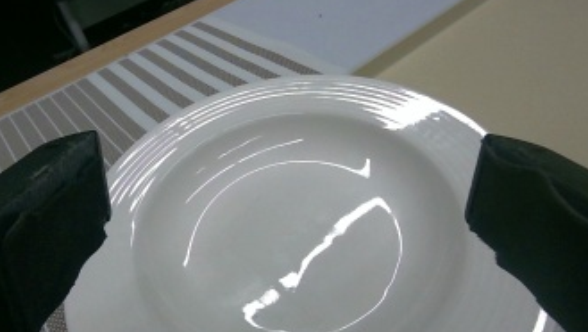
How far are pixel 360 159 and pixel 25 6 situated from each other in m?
1.638

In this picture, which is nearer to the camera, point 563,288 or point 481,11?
point 563,288

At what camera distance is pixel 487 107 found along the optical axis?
26.4cm

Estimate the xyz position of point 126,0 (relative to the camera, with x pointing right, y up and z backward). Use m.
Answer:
(-0.715, 0.704, -1.586)

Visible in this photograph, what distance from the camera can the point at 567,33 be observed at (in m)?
0.320

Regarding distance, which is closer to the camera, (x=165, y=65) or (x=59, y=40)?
(x=165, y=65)

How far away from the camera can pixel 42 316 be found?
64 millimetres

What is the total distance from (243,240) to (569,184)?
0.509ft

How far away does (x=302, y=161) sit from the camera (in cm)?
23.4

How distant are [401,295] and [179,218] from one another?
11.7 centimetres

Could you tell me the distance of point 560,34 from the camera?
32.0cm

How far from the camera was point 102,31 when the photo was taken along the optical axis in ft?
5.338

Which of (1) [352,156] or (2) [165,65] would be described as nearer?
(1) [352,156]

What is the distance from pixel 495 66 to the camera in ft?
0.974

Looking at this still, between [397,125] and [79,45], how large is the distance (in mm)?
1662

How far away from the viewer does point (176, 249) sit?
0.639ft

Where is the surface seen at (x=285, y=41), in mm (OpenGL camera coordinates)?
(-9, 117, -366)
